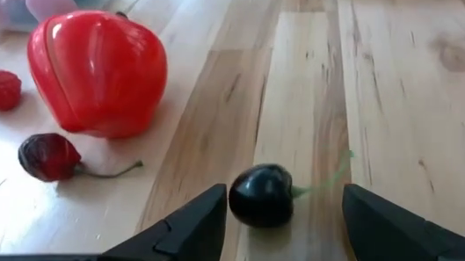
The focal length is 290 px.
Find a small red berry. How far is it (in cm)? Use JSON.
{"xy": [0, 81], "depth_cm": 16.7}
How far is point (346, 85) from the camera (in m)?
0.160
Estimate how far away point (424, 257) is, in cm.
6.2
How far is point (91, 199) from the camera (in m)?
0.128
